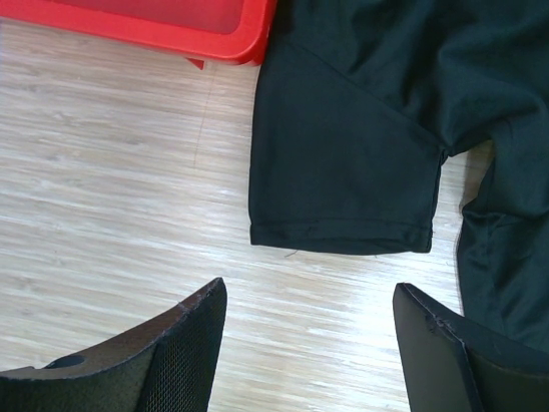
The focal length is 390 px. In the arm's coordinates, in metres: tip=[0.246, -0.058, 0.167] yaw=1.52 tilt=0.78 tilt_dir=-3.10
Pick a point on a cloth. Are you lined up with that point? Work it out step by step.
Cloth: pixel (377, 89)
Going straight down, the gripper lands at: (332, 247)
Offset right in the picture ≈ 0.032 m
Offset up in the picture ≈ 0.115 m
Picture right, in the arm's axes = (cos(yaw), sin(yaw)) = (cos(1.52), sin(1.52)) = (0.051, 0.999)
Picture up, in the arm's axes = (-sin(yaw), cos(yaw)) = (-0.999, 0.051)
Move = offset right * picture right + offset up * picture up = 0.032 * (0.051, 0.999) + 0.115 * (-0.999, 0.051) = (-0.113, 0.038) m
New position = tip + move = (0.246, -0.058) + (-0.113, 0.038) = (0.133, -0.020) m
Length of the move = sqrt((-0.113)^2 + 0.038^2) = 0.119 m
Lined up (within 0.02 m)? 0.119 >= 0.02, so no
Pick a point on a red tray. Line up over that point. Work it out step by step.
Red tray: pixel (138, 20)
Going straight down, the gripper lands at: (332, 247)
Offset right in the picture ≈ -0.105 m
Offset up in the picture ≈ 0.135 m
Picture right, in the arm's axes = (cos(yaw), sin(yaw)) = (cos(1.52), sin(1.52)) = (0.051, 0.999)
Picture up, in the arm's axes = (-sin(yaw), cos(yaw)) = (-0.999, 0.051)
Move = offset right * picture right + offset up * picture up = -0.105 * (0.051, 0.999) + 0.135 * (-0.999, 0.051) = (-0.140, -0.098) m
New position = tip + move = (0.246, -0.058) + (-0.140, -0.098) = (0.106, -0.156) m
Length of the move = sqrt((-0.140)^2 + (-0.098)^2) = 0.171 m
Lined up to begin with (within 0.02 m)? 0.171 >= 0.02, so no
